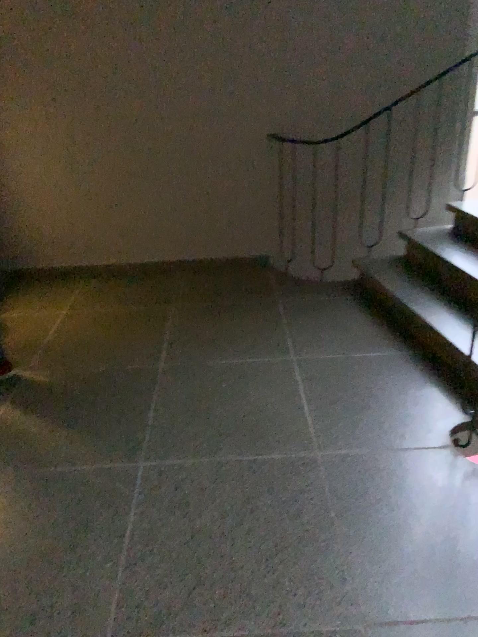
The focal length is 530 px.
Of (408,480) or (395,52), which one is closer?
(408,480)

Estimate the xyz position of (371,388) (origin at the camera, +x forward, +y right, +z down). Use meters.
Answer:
(2.43, 0.61, 0.35)

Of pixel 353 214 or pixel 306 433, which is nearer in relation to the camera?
pixel 306 433

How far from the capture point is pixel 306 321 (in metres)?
3.07

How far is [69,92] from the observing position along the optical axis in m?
3.40

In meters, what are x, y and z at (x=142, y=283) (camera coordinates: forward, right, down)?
(3.72, -0.68, -0.20)

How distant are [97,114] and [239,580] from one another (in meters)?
2.98

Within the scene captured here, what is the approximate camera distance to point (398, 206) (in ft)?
12.6

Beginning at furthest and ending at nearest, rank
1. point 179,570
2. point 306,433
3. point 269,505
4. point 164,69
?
1. point 164,69
2. point 306,433
3. point 269,505
4. point 179,570

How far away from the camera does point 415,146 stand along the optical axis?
3660mm

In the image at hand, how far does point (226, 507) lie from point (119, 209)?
2.52m

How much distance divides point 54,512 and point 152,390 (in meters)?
0.78

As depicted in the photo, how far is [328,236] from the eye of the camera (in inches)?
153

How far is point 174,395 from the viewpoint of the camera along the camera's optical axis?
2.44 metres

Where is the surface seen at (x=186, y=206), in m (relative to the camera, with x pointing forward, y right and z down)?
(3.76, -0.36, -0.75)

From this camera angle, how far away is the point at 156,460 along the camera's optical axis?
80.1 inches

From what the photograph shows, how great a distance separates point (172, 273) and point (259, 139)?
112 cm

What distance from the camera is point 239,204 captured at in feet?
12.4

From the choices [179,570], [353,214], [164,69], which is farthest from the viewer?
[353,214]

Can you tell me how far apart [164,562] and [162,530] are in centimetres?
13

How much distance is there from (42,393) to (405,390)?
1701 millimetres

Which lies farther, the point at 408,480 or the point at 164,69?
the point at 164,69

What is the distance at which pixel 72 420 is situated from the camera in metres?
2.30
